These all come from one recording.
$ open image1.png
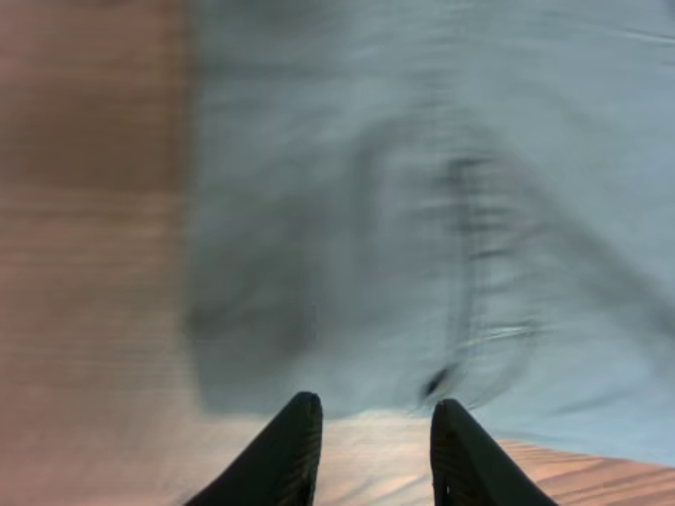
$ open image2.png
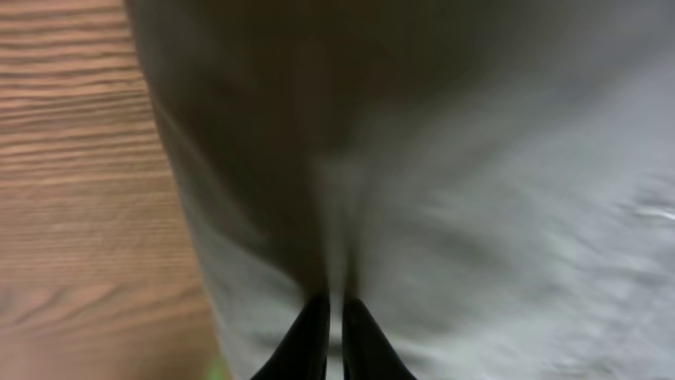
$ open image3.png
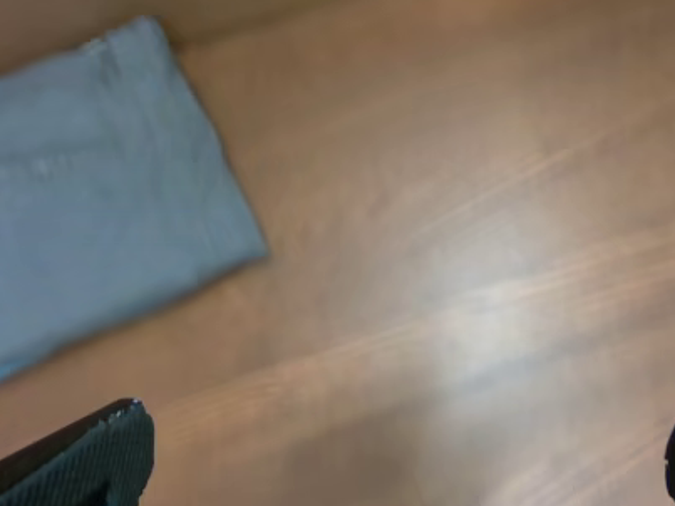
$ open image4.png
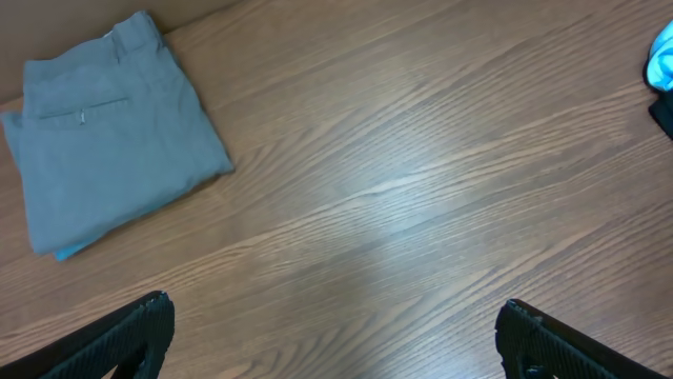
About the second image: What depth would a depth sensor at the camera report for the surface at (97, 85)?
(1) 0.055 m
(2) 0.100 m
(2)
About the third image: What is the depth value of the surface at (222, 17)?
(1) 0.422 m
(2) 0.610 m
(2)
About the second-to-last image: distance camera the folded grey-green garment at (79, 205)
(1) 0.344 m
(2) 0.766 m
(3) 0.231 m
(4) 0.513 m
(4)
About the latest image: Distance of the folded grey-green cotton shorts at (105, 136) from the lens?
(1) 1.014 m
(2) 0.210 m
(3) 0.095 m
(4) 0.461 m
(4)
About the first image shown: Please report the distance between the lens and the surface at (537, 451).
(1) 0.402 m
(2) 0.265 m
(2)
